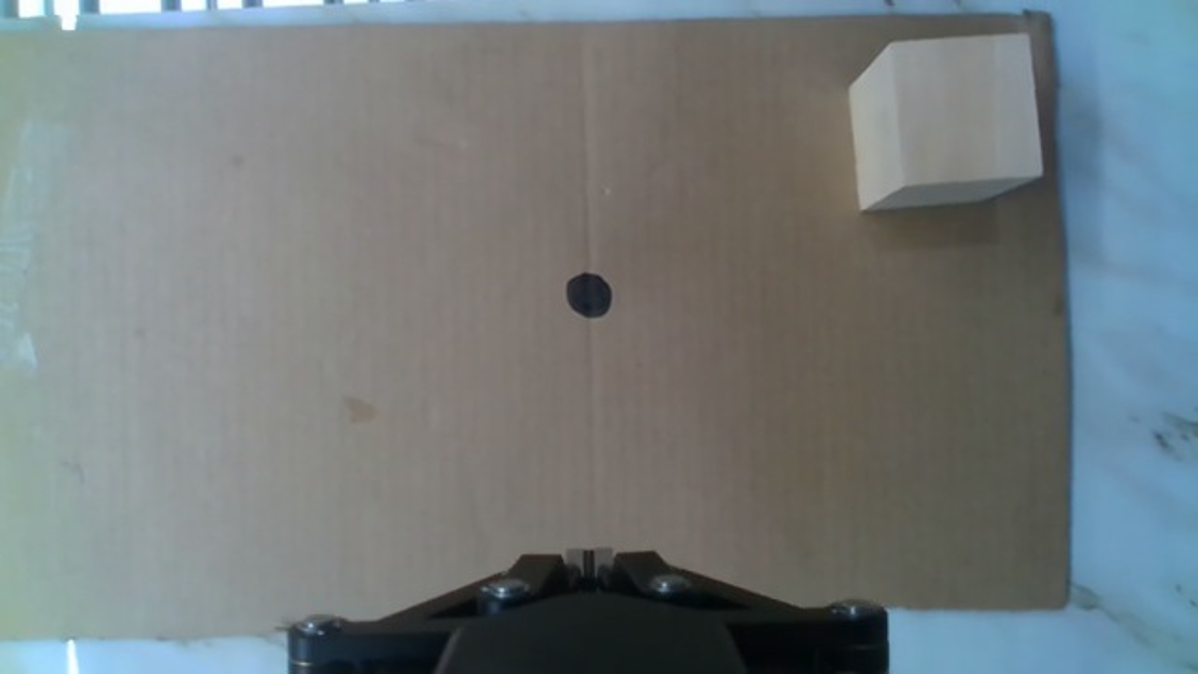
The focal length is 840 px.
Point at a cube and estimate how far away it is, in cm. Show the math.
Location: (942, 96)
Endpoints: (852, 129), (1036, 112)
Size in pixels = √((1036 − 852)² + (129 − 112)²) = 185 px
Physical size ≈ 7.7 cm
Depth = focal length × physical size ÷ size in pixels = 840 × 7.7 ÷ 185 = 35.0 cm
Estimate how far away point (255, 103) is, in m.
0.40
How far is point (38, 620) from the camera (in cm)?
39.8
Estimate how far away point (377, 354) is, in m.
0.40
